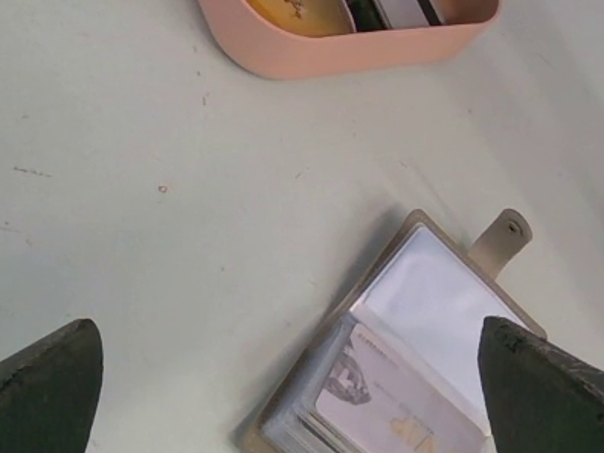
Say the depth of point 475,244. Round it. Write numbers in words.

Thirty-seven centimetres

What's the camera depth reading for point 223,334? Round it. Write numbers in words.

Twenty-nine centimetres

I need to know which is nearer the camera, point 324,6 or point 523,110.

Point 324,6

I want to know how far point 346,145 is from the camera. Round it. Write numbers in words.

Thirty-seven centimetres

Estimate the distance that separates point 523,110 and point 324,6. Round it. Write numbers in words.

Seventeen centimetres

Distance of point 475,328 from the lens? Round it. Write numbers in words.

Thirty-three centimetres

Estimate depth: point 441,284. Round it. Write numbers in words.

Thirty-three centimetres

